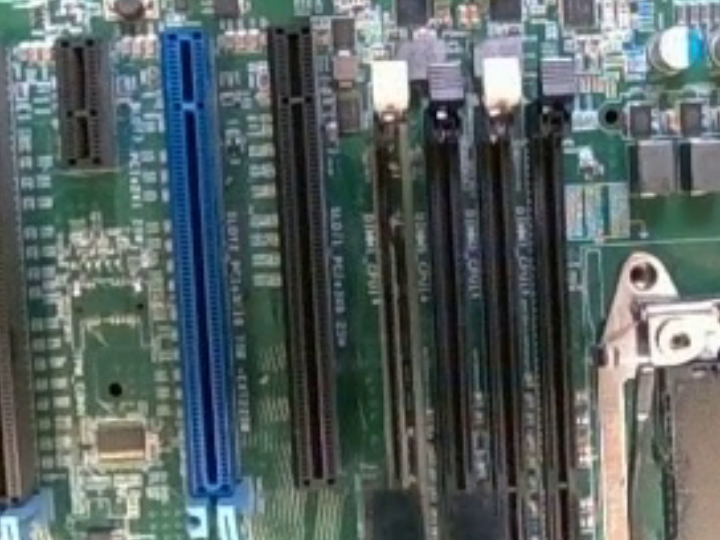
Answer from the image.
From where the picture was taken, the spot at <128, 221> is about 21 centimeters away.
The depth of the spot at <64, 215> is 21 centimeters.
Along the camera's viewing axis, the spot at <123, 141> is 21 centimeters out.
